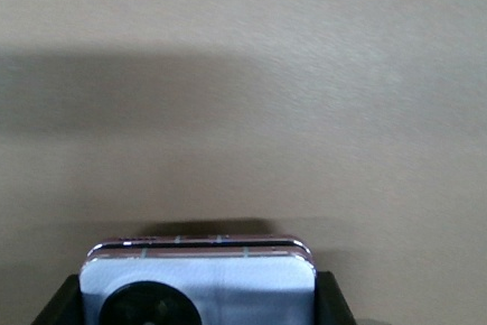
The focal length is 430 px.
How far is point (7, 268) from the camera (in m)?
0.159
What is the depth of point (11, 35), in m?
0.150
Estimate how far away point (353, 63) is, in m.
0.158
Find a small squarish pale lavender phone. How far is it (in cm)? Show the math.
Position in the image: (194, 316)
Edges: (85, 315), (312, 315)
Size in the image = 312 - 85 = 227 px
Physical size ≈ 7.1 cm
Distance = focal length * physical size / size in the image = 430 * 7.1 / 227 = 13.4 cm
